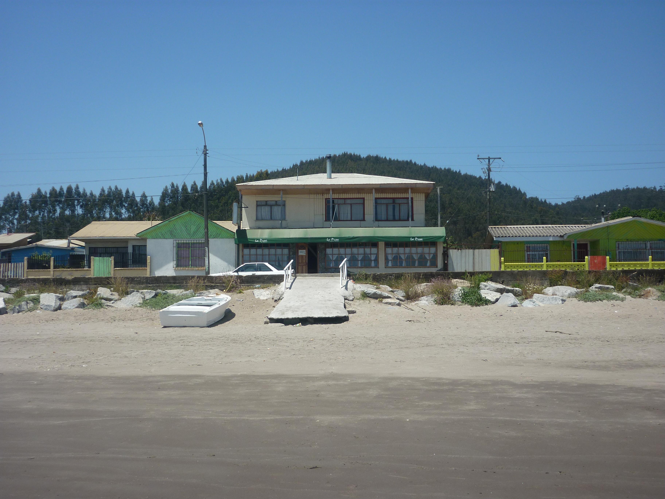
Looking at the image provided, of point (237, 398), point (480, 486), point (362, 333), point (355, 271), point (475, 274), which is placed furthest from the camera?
point (355, 271)

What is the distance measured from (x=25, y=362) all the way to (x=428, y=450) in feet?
29.0

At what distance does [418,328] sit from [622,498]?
328 inches

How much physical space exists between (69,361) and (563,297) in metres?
15.3

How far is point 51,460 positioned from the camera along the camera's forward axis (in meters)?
5.26

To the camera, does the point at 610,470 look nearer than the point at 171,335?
Yes

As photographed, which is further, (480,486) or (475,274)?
(475,274)

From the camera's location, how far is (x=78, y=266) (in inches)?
1202

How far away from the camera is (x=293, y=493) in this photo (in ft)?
14.8

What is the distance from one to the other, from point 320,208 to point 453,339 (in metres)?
18.7

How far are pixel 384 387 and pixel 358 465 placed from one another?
2.76 metres

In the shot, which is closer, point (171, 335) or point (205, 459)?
point (205, 459)

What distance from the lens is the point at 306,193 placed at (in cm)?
2920

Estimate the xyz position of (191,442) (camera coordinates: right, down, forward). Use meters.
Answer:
(-1.69, 2.31, 5.62)

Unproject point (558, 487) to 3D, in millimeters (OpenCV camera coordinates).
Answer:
(2216, 2332, 4621)

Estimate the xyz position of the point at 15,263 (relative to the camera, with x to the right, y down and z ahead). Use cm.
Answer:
(-1833, 83, 2717)

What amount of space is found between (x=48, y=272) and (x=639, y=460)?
30972 mm

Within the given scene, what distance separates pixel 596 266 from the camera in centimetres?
2311

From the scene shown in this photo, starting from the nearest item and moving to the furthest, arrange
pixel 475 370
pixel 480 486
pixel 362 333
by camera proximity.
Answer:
pixel 480 486, pixel 475 370, pixel 362 333

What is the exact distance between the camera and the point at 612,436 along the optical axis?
18.7ft

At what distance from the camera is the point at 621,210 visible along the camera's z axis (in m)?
54.0

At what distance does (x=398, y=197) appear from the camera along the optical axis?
29.1m

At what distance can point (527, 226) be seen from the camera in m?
32.8
